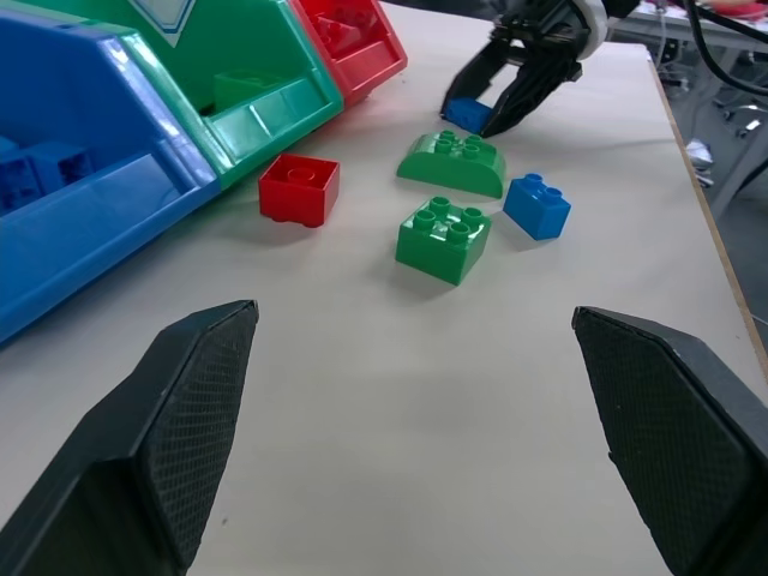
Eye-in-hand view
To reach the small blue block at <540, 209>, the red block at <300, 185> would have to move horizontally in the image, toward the right.
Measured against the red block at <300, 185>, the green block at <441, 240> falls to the right in the image.
